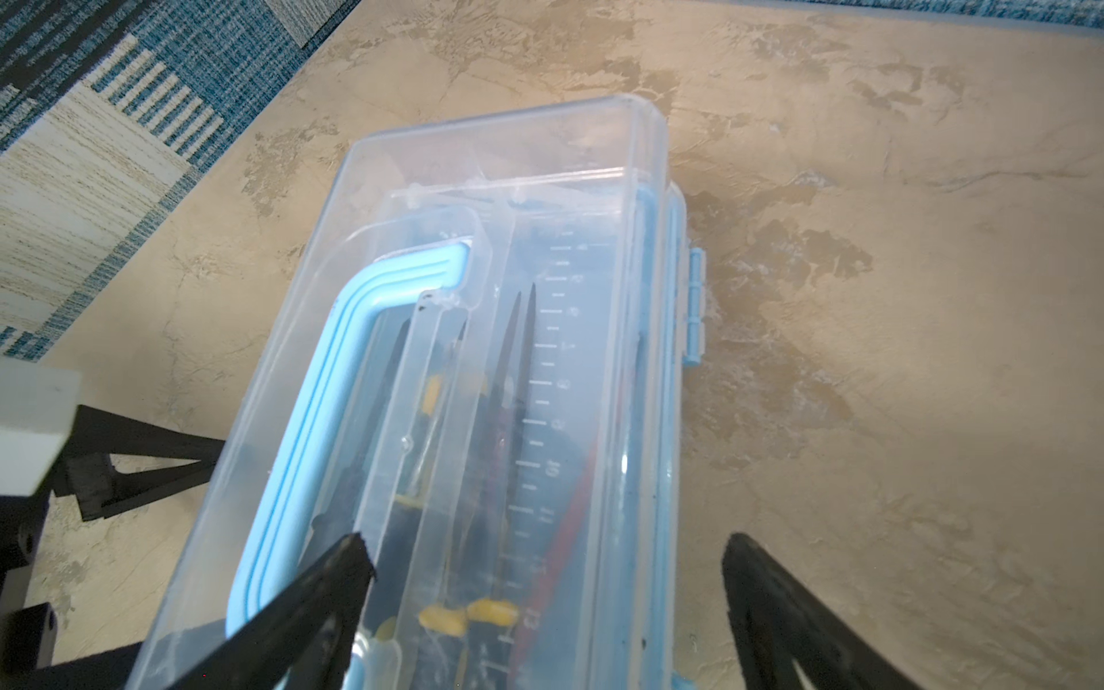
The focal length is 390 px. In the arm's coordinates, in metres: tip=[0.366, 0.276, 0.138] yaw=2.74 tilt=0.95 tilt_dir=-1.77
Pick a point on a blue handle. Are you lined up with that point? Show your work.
Blue handle: at (397, 279)
Spot straight below the gripper: (605, 552)
Offset right in the picture ≈ -0.056 m
Offset up in the picture ≈ 0.087 m
Picture right, in the arm's axes = (cos(yaw), sin(yaw)) = (cos(2.74), sin(2.74)) = (-0.920, 0.391)
Picture up, in the arm's axes = (-sin(yaw), cos(yaw)) = (-0.391, -0.920)
Move = offset right * picture right + offset up * picture up = -0.056 * (-0.920, 0.391) + 0.087 * (-0.391, -0.920) = (0.018, -0.102) m
Target = tip + move = (0.366, 0.276) + (0.018, -0.102) = (0.384, 0.174) m
Distance to move = sqrt(0.018^2 + (-0.102)^2) = 0.104 m
Lined up (within 0.02 m)? 0.104 >= 0.02, so no
